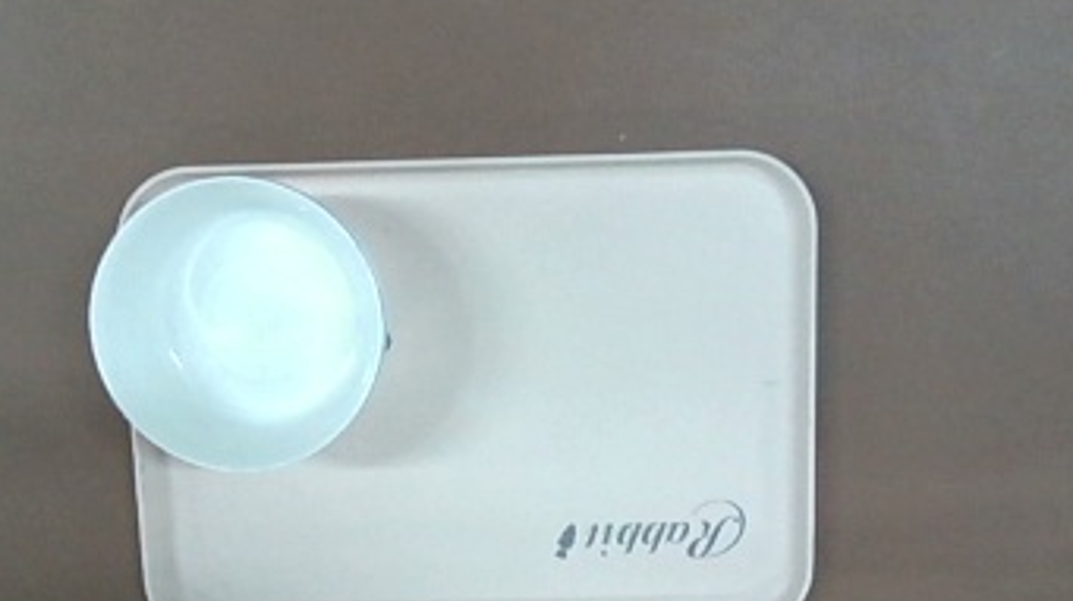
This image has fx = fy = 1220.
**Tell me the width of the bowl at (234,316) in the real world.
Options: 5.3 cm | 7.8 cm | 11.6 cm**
11.6 cm

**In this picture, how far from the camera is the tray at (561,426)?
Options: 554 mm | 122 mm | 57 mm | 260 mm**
554 mm

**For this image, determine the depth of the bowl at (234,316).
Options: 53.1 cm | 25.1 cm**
53.1 cm

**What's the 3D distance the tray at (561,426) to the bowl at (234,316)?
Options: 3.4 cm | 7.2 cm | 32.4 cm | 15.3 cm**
15.3 cm

